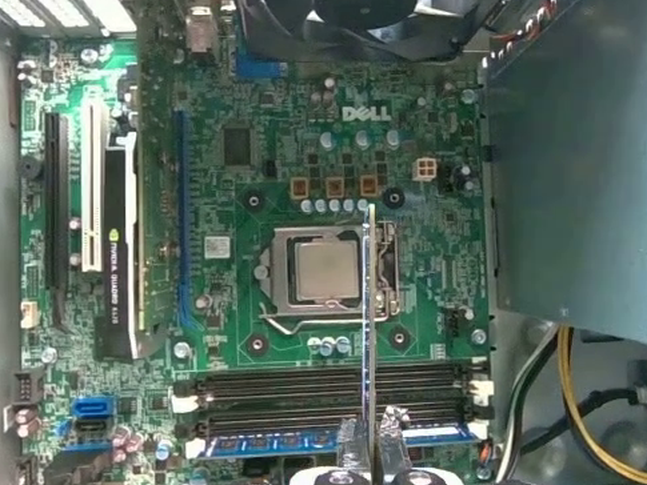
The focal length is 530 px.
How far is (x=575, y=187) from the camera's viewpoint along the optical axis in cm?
20.9

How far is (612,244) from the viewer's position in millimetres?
184

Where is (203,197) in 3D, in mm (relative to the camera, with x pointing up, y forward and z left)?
(24, 280, 63)

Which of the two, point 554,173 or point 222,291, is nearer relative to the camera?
point 554,173

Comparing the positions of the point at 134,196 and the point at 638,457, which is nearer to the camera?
the point at 134,196

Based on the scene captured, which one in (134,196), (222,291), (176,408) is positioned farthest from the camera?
(222,291)

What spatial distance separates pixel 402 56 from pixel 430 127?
6.1 centimetres

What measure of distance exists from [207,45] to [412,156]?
0.12 meters

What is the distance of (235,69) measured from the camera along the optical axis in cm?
27.9

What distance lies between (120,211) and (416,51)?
0.14 metres

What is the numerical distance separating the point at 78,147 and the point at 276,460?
7.43 inches

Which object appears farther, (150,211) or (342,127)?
(342,127)

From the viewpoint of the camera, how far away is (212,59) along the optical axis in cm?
27.2

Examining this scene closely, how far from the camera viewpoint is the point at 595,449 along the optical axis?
0.793 feet

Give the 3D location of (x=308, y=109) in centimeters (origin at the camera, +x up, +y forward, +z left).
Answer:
(7.2, 28.5, 0.8)

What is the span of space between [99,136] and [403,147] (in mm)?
156

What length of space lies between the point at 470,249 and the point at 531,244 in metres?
0.04

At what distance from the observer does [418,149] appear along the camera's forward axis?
11.33 inches

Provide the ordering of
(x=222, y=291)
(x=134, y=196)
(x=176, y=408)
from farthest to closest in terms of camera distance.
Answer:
(x=222, y=291), (x=176, y=408), (x=134, y=196)

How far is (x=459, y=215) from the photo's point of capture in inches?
11.33

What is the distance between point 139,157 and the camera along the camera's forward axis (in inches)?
8.17

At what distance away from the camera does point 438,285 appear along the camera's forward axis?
11.25 inches

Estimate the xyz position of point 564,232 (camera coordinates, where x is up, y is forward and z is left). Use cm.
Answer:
(0.4, 21.9, -10.2)
